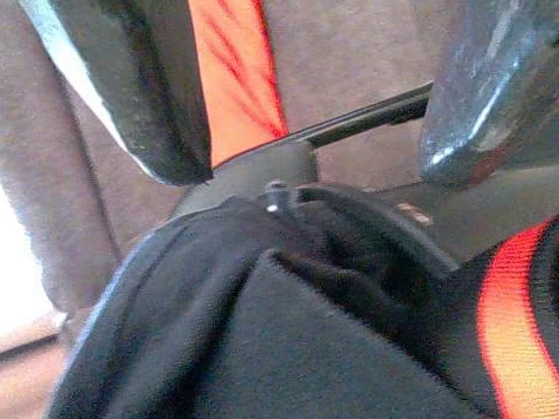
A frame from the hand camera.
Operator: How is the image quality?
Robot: It is grainy and a bit soft, with a blown-out bright patch at the left edge.
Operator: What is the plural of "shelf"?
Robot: Shelves
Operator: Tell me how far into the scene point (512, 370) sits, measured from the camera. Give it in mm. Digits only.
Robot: 67
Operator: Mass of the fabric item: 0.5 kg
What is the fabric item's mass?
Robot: 0.5 kg
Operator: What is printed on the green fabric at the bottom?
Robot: The fabric there is black, not green.
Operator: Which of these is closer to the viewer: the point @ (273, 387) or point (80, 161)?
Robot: point @ (273, 387)
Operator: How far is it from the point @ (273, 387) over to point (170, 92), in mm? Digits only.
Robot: 51
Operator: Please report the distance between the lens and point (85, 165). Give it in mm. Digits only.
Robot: 985
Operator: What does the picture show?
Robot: Two dark, shiny gripper fingers reach over black fabric and bright orange-red bands, with a brown surface behind.
